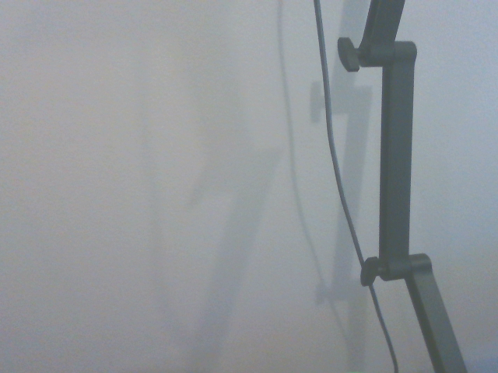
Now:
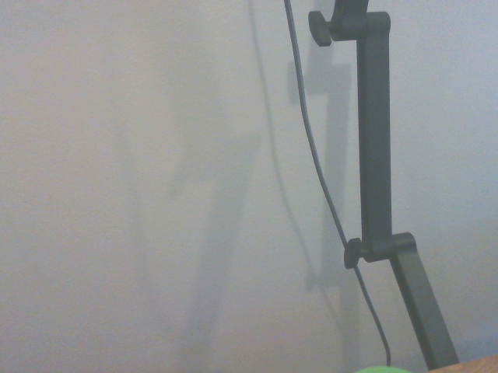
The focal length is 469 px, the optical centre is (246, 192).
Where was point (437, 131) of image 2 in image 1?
[452, 154]
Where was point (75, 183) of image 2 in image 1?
[100, 191]
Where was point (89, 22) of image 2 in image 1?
[125, 38]
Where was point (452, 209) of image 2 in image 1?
[462, 230]
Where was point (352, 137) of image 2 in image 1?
[370, 156]
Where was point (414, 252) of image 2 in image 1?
[429, 273]
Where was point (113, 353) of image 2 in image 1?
[125, 358]
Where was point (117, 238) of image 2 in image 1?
[137, 245]
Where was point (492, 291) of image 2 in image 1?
out of view
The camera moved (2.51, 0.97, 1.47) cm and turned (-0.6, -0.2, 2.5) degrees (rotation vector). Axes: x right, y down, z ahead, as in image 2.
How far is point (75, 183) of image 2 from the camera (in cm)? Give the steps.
In image 1: (100, 191)
Lens distortion: small
Corrected for the turn = (100, 191) rotated by (0.6, 0.2, -2.5) degrees = (102, 192)
Disparity in x = 102 - 75 = 27 px
Pixels from centre = 102 - 246 = -144 px
Depth = (focal length * move right - pixels from centre * move ahead) / disparity = (469 * 2.51 - (-144) * 1.47) / 27 = (1177.19 - (-211.68)) / 27 = 1388.87 / 27 = 51.4 cm
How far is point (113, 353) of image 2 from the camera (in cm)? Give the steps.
In image 1: (125, 358)
Lens distortion: small
Corrected for the turn = (125, 358) rotated by (0.6, 0.2, -2.5) degrees = (134, 357)
Disparity in x = 134 - 113 = 21 px
Pixels from centre = 134 - 246 = -112 px
Depth = (focal length * move right - pixels from centre * move ahead) / disparity = (469 * 2.51 - (-112) * 1.47) / 21 = (1177.19 - (-164.64)) / 21 = 1341.83 / 21 = 63.9 cm
